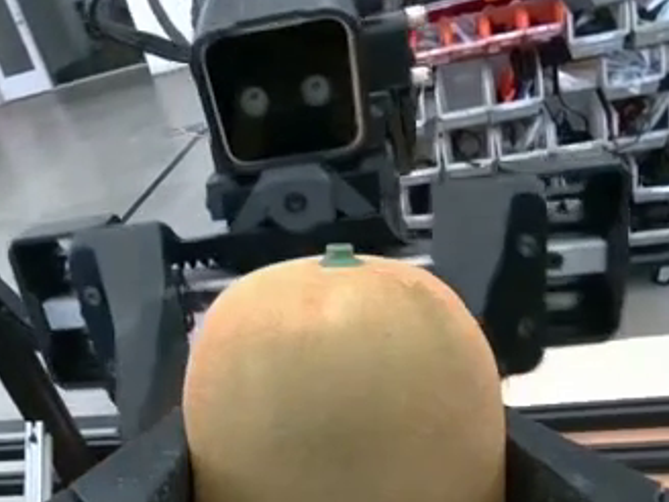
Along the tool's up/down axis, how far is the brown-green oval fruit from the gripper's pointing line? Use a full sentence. For the arm to point straight at the brown-green oval fruit, its up/down shift in the gripper's own frame is 1.6 cm up.
